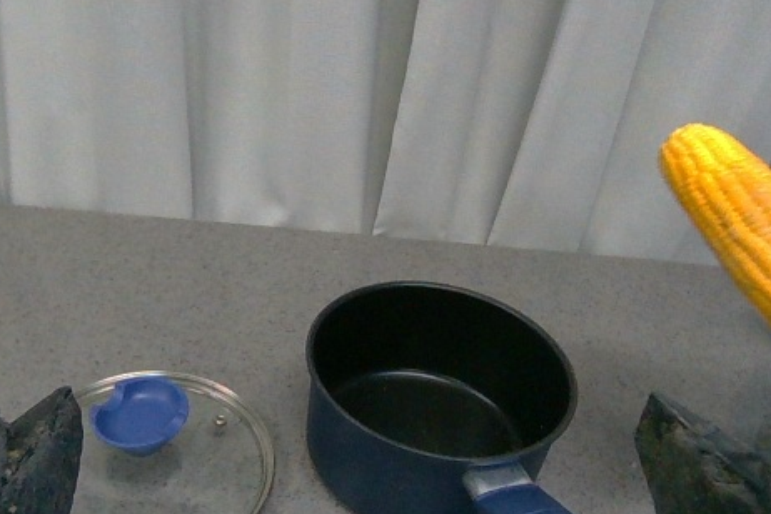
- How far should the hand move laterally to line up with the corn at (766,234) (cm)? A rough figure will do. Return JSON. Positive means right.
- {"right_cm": 21}
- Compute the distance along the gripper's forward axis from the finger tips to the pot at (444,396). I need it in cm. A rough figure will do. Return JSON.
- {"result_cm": 32}
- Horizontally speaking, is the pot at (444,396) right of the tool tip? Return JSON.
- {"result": true}
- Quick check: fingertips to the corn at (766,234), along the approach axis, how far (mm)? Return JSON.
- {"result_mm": 202}
